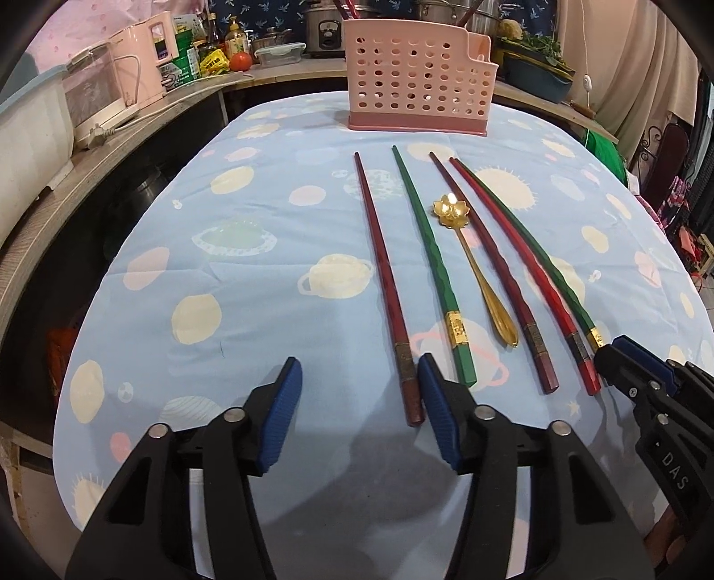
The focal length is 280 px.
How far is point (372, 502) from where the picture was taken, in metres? About 0.089m.
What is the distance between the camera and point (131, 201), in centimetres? About 37.6cm.
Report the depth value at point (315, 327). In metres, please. About 0.140m.
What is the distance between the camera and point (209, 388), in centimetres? About 11.9cm.
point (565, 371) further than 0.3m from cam No.
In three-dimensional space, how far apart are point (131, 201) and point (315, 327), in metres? About 0.514m.
